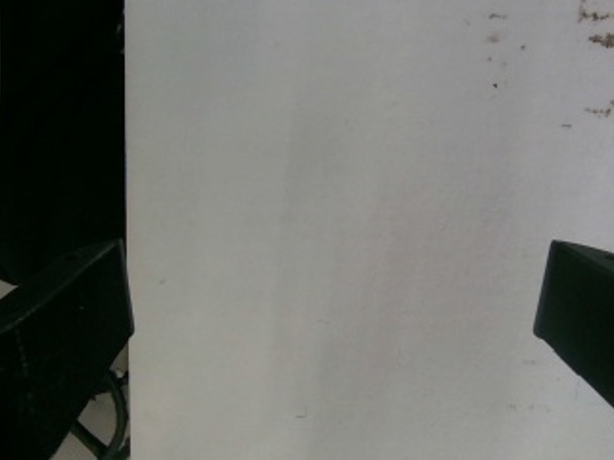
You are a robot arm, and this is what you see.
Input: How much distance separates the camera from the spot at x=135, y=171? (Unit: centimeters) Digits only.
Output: 21.6
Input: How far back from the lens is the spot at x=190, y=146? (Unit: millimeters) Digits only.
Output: 214
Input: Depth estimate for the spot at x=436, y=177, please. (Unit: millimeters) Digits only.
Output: 215
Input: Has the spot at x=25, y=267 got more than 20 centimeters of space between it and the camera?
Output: yes
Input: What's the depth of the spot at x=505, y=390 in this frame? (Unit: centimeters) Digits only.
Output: 23.1
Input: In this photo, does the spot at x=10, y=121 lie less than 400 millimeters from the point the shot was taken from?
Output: yes
